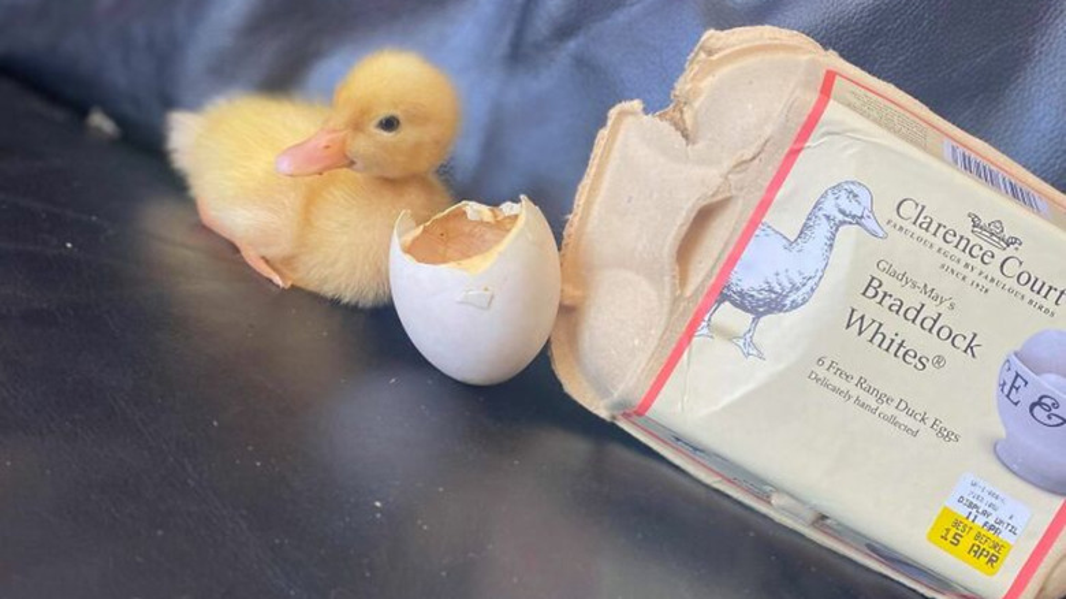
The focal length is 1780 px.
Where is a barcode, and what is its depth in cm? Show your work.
Position in the image: (994, 177)
Edge pixels: (945, 147), (1047, 211)
Size in pixels = √((1047 − 945)² + (211 − 147)²) = 120 px
Actual size ≈ 3.3 cm
Depth = focal length × actual size ÷ size in pixels = 1780 × 3.3 ÷ 120 = 49.0 cm
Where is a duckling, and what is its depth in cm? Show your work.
Position in the image: (346, 163)
Edge pixels: (201, 212), (455, 130)
Size in pixels = √((455 − 201)² + (212 − 130)²) = 267 px
Actual size ≈ 8.3 cm
Depth = focal length × actual size ÷ size in pixels = 1780 × 8.3 ÷ 267 = 55.3 cm
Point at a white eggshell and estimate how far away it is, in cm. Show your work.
Position in the image: (480, 297)
Edge pixels: (412, 341), (556, 248)
Size in pixels = √((556 − 412)² + (341 − 248)²) = 171 px
Actual size ≈ 4.9 cm
Depth = focal length × actual size ÷ size in pixels = 1780 × 4.9 ÷ 171 = 51.0 cm
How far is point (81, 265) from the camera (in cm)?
51.4
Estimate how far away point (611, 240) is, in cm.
51.3
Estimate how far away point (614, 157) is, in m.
0.517
